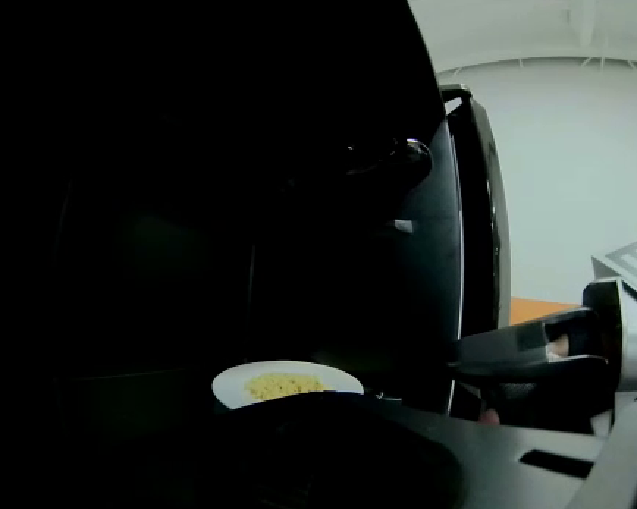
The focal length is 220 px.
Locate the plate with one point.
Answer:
(285, 383)

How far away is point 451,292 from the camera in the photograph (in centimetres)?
19.1

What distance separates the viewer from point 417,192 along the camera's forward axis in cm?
22.1

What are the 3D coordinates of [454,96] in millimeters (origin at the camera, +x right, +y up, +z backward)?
(153, 189, -210)

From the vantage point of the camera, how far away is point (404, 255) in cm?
22.1

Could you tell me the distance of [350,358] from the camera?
23.8 cm

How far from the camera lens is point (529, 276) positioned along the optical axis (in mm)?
998

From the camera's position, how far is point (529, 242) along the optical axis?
1.036 metres

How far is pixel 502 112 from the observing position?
1243mm

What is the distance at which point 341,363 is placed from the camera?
0.799 ft
